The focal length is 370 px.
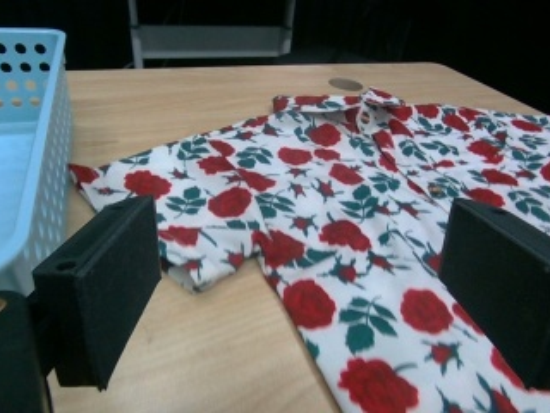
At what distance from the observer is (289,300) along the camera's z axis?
220 millimetres

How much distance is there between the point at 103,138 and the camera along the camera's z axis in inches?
13.71

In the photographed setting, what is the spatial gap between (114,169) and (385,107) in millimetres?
294

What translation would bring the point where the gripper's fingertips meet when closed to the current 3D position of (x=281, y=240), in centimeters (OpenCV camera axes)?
(-0.3, 1.5, 14.0)

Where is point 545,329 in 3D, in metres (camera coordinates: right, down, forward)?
(0.049, 0.022, 0.069)

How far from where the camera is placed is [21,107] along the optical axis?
34.2cm

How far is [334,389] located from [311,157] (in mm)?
223

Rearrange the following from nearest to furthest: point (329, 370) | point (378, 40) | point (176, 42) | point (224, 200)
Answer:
point (329, 370)
point (224, 200)
point (378, 40)
point (176, 42)

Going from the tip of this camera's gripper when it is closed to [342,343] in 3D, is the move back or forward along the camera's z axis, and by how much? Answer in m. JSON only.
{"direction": "forward", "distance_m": 0.089}

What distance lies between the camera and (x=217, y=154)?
339 millimetres

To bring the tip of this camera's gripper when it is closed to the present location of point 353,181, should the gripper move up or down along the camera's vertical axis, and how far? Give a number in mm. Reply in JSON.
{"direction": "up", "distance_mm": 29}

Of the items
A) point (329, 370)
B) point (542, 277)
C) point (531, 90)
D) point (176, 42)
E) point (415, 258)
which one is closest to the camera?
point (542, 277)

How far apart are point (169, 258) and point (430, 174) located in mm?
253

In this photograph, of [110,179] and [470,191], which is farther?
[470,191]

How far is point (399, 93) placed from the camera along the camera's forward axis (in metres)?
0.531

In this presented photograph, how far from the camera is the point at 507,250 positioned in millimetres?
78

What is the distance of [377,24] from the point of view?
4.575 ft

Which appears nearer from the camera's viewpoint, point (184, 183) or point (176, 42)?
point (184, 183)

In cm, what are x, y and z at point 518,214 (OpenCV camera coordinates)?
(20.7, 0.7, 32.0)

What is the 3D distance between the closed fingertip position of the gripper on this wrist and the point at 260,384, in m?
0.105

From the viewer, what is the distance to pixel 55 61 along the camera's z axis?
0.274m

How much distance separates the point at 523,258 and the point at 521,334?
0.015 m

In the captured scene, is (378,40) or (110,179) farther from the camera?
(378,40)

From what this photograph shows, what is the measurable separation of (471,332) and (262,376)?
4.90 inches

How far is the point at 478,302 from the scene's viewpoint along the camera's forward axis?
8.7 centimetres

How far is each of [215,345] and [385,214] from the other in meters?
0.167

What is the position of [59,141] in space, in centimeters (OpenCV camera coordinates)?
(-15.3, -4.6, 26.0)
